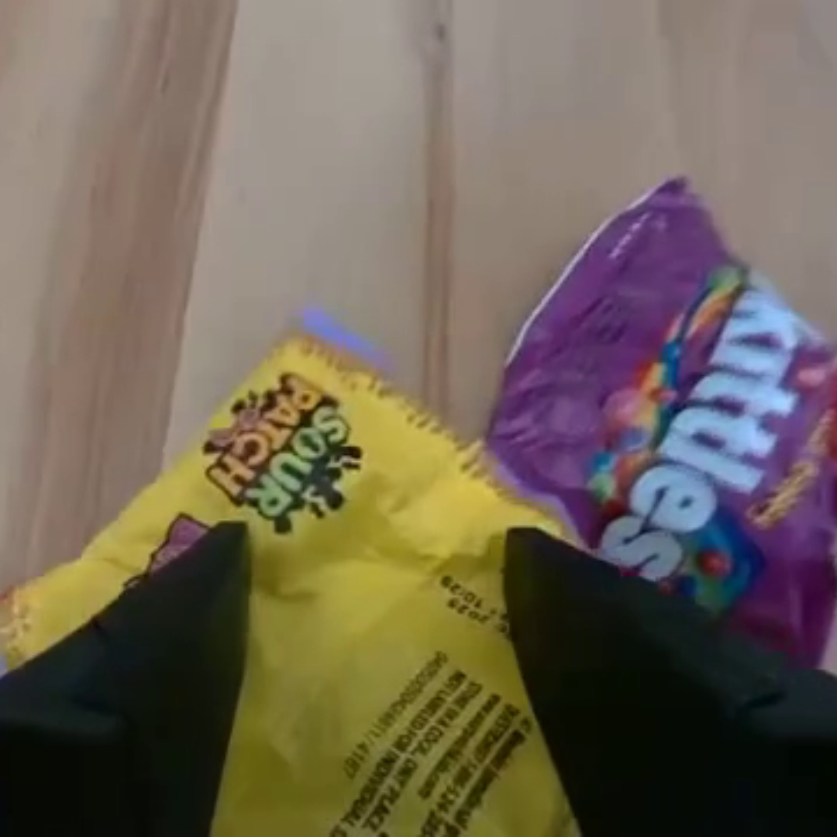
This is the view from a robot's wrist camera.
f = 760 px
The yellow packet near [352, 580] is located 10 millimeters from the end effector's fingertips.
